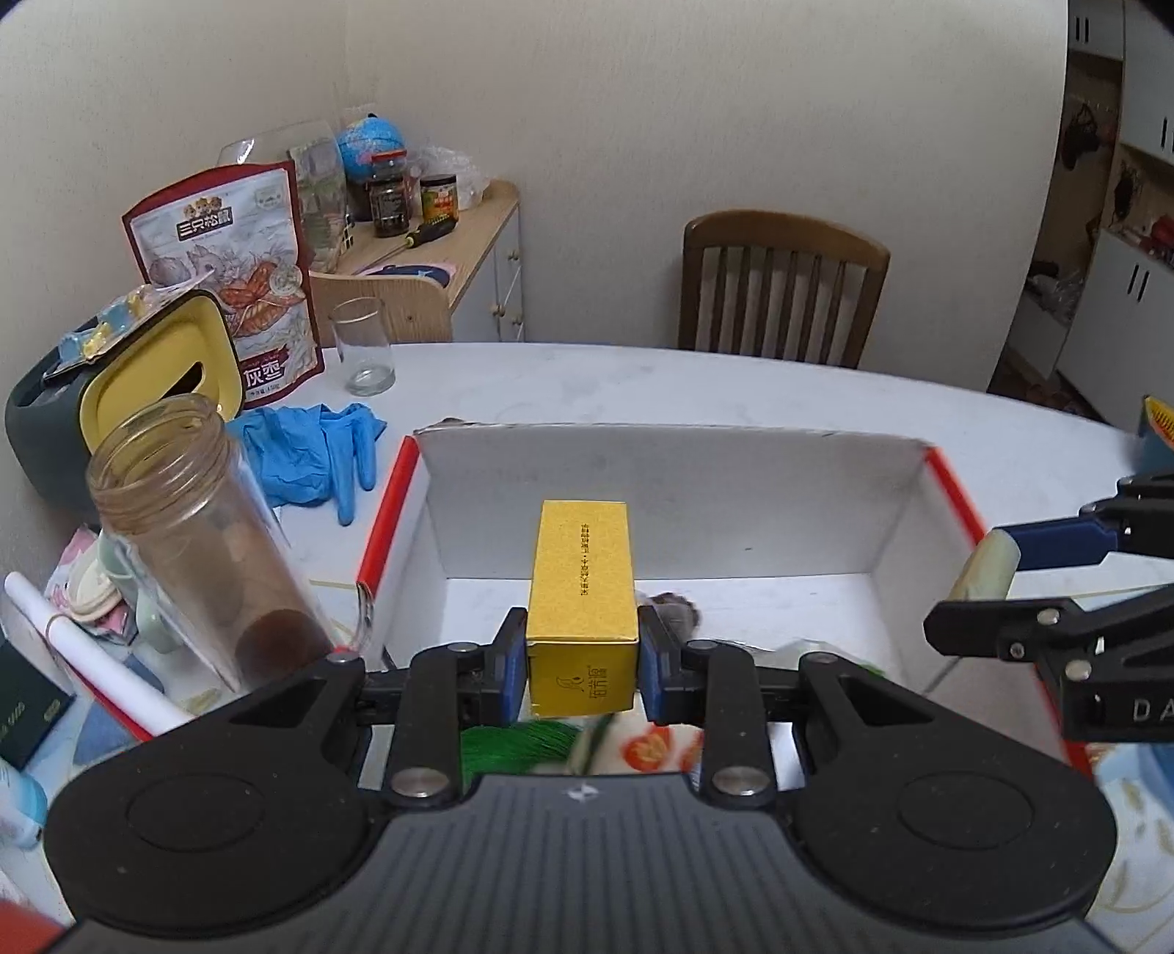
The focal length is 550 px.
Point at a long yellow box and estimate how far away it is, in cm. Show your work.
Location: (584, 588)
Edges: (527, 607), (635, 607)
Size in pixels = 635 - 527 = 108 px
Physical size: about 2.8 cm
Distance from the camera = focal length * physical size / size in pixels = 550 * 2.8 / 108 = 14.3 cm
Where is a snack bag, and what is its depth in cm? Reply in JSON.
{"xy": [228, 272], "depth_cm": 38.8}
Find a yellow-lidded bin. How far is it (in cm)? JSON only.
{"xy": [158, 375], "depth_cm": 32.0}
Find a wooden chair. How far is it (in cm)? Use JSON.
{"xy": [782, 290], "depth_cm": 108.4}
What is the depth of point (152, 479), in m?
0.137
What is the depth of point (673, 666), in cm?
10.3
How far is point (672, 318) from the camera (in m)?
1.189
